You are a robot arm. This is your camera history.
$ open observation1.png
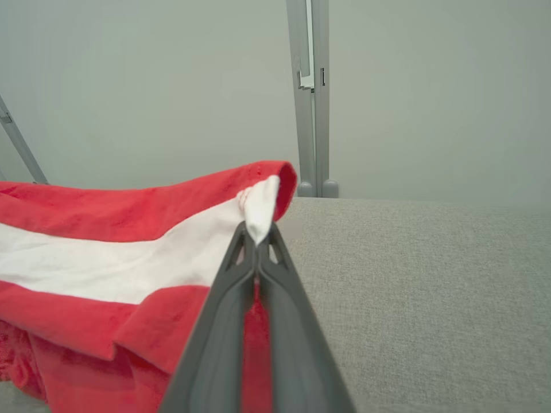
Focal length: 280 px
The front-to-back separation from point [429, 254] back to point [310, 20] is 22.5 centimetres.
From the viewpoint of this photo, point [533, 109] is 51.0 centimetres away.
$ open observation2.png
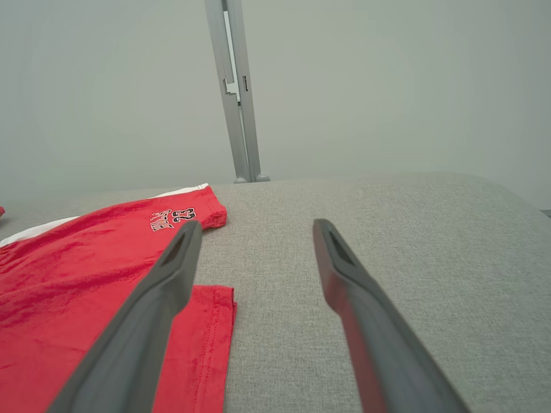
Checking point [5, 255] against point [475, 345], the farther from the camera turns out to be point [5, 255].
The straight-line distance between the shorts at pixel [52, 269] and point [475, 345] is 37.5 centimetres.
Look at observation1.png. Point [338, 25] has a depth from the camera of 50.7 centimetres.
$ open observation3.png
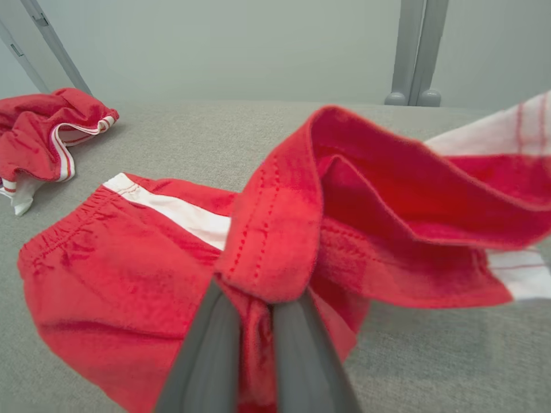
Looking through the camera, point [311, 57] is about 54.8 centimetres away.
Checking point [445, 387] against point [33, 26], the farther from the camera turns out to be point [33, 26].
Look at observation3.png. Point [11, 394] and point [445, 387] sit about 24.5 centimetres from each other.
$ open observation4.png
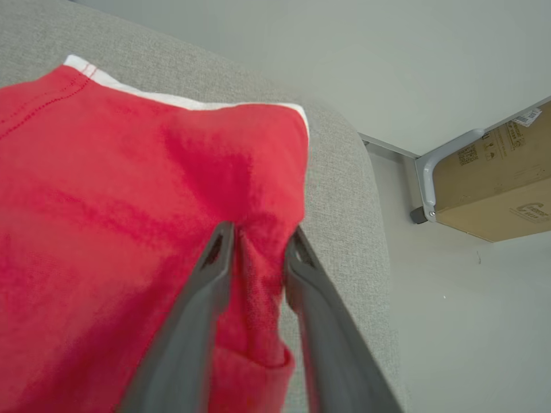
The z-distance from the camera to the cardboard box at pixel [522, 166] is 63.1 centimetres.
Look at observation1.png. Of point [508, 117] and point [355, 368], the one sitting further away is point [508, 117].
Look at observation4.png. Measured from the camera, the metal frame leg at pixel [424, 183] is 80.0 centimetres away.
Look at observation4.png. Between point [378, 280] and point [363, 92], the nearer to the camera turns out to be point [378, 280].
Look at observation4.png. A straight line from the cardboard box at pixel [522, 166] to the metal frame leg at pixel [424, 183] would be 20.9 centimetres long.
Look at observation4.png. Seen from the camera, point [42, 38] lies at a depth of 14.5 centimetres.
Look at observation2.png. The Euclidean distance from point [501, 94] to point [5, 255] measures 91.9 centimetres.
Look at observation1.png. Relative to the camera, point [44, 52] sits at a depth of 61.0 centimetres.
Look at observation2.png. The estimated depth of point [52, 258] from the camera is 27.3 centimetres.
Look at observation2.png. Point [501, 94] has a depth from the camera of 63.6 centimetres.
